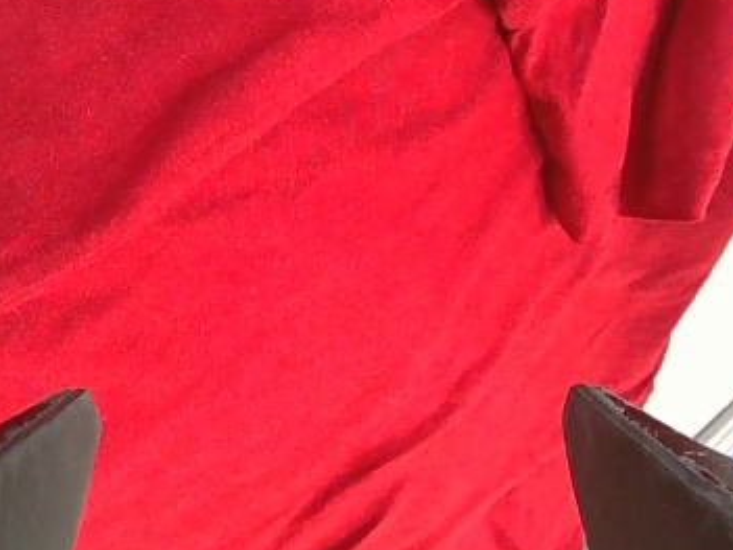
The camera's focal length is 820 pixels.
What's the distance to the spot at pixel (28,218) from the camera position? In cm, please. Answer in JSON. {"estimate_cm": 17.8}
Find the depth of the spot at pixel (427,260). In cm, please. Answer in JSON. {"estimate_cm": 29.6}
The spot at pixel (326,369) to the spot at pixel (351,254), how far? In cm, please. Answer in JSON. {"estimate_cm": 4.4}
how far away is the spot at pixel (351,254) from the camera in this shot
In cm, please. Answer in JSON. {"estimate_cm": 26.6}
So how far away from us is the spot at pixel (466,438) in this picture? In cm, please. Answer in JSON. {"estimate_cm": 37.1}
